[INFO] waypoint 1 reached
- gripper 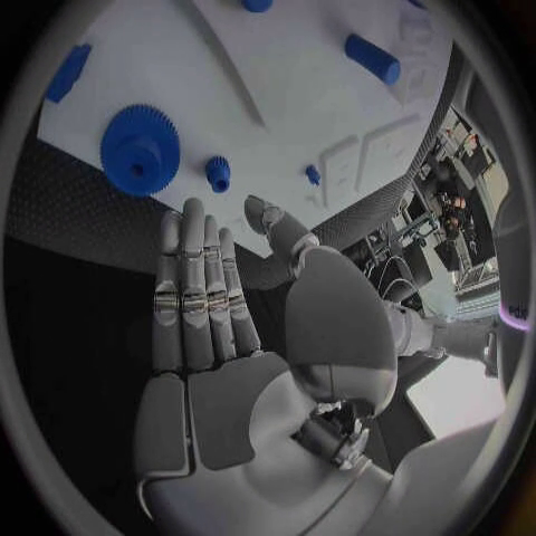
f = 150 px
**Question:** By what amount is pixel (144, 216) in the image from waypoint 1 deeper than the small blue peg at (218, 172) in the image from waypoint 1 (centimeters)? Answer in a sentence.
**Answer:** Seen from the camera, pixel (144, 216) in the image from waypoint 1 lies further off than the small blue peg at (218, 172) in the image from waypoint 1 by about 2.2 centimeters.

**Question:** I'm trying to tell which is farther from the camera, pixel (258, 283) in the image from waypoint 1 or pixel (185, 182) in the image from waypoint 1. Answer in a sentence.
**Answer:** Given pixel (258, 283) in the image from waypoint 1 and pixel (185, 182) in the image from waypoint 1, the farther one from the lens is pixel (258, 283) in the image from waypoint 1.

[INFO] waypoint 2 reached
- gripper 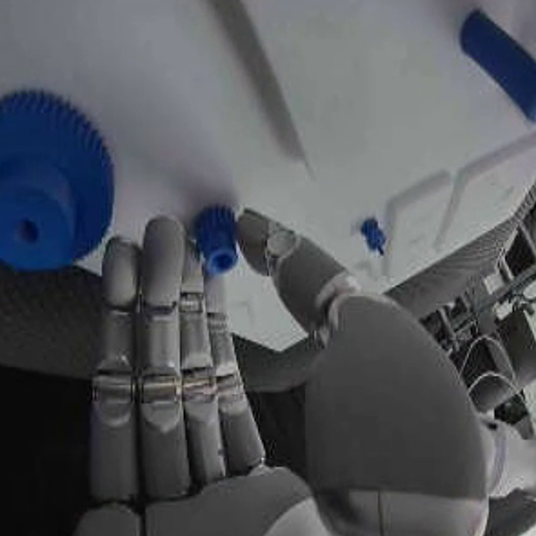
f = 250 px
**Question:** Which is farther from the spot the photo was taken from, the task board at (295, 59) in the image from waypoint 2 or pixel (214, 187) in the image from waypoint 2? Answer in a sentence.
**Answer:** Checking the task board at (295, 59) in the image from waypoint 2 against pixel (214, 187) in the image from waypoint 2, the farther from the camera turns out to be pixel (214, 187) in the image from waypoint 2.

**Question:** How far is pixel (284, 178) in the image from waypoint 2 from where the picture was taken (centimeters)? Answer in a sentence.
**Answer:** From where the picture was taken, pixel (284, 178) in the image from waypoint 2 is about 11.7 centimeters away.

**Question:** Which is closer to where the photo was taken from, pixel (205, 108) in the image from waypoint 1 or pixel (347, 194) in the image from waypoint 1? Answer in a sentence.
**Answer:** Looking at pixel (205, 108) in the image from waypoint 1 and pixel (347, 194) in the image from waypoint 1, the camera sits closer to pixel (205, 108) in the image from waypoint 1.

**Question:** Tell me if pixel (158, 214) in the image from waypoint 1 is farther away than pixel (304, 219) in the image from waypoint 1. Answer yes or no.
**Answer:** No.

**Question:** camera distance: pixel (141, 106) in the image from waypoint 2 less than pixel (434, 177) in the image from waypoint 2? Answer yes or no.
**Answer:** Yes.

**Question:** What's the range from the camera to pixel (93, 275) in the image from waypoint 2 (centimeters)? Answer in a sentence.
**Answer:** Pixel (93, 275) in the image from waypoint 2 lies at roughly 11.8 centimeters from the camera.

